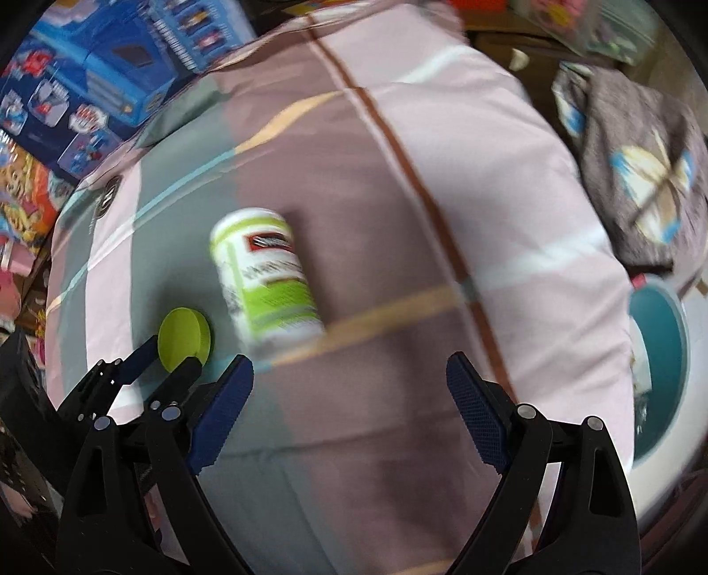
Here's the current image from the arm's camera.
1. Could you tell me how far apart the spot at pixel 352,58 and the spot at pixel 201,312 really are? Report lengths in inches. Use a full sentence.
The distance separating the spot at pixel 352,58 and the spot at pixel 201,312 is roughly 11.6 inches.
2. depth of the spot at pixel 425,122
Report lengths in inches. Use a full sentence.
The depth at the spot at pixel 425,122 is 7.1 inches.
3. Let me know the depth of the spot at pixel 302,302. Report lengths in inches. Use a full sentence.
The depth of the spot at pixel 302,302 is 5.8 inches.
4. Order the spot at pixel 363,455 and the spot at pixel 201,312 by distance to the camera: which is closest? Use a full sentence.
Of the spot at pixel 363,455 and the spot at pixel 201,312, nearest the camera position is the spot at pixel 363,455.
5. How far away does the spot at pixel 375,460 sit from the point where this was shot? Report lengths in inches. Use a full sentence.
From where the picture was taken, the spot at pixel 375,460 is about 5.8 inches away.
